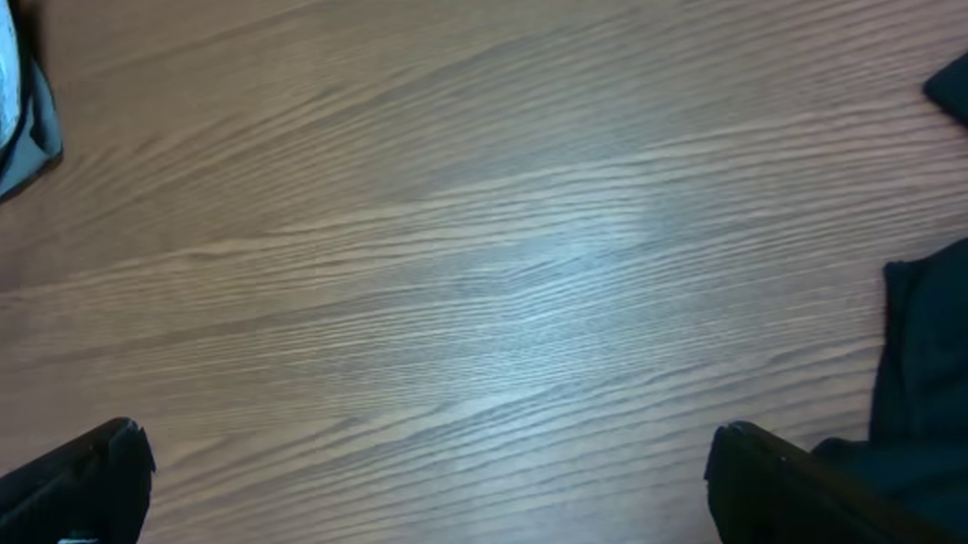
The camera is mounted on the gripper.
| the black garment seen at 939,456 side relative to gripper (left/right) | right |
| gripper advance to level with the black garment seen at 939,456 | 19 cm |
